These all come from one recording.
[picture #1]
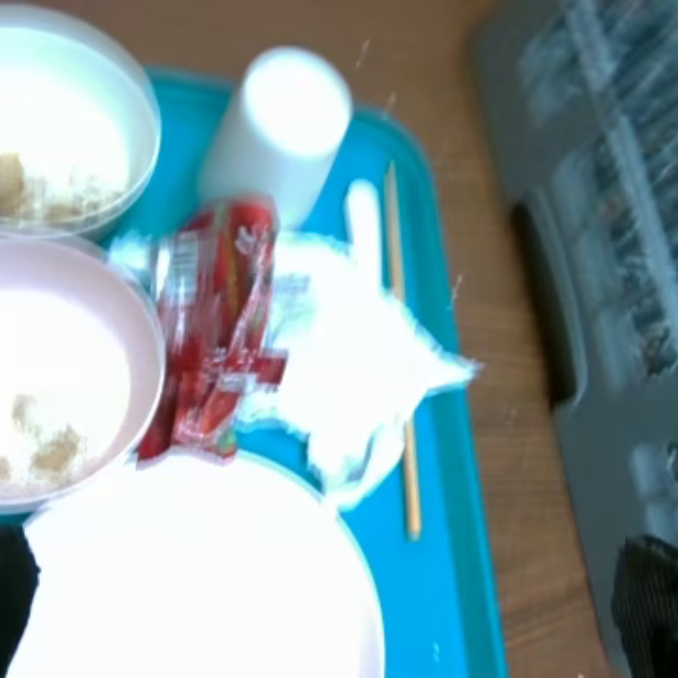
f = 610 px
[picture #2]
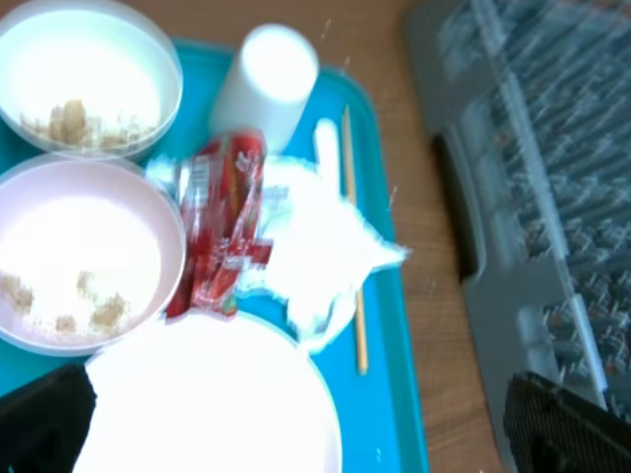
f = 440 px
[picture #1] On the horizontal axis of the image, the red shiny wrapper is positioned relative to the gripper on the left.
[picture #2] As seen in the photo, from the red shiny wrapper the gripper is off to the right.
